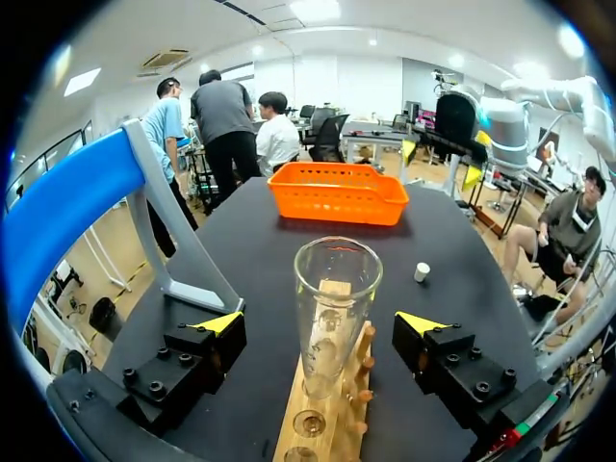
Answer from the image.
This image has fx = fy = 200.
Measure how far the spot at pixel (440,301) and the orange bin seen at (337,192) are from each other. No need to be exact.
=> approximately 27 cm
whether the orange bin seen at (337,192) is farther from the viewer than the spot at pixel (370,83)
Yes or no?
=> no
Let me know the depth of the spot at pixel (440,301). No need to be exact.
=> approximately 27 cm
